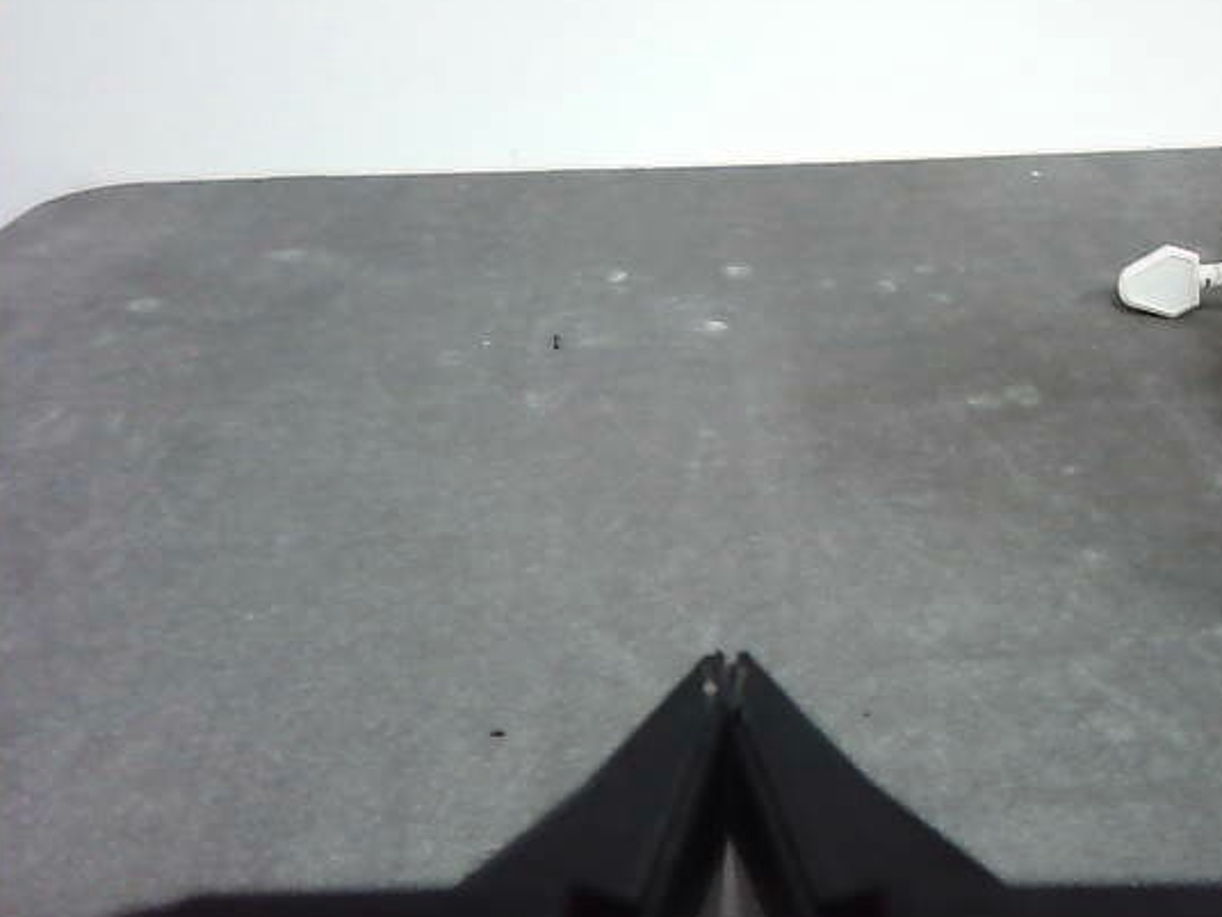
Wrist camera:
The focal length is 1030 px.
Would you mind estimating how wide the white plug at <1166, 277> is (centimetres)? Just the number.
3.7
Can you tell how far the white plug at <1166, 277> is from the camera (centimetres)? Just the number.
50.4
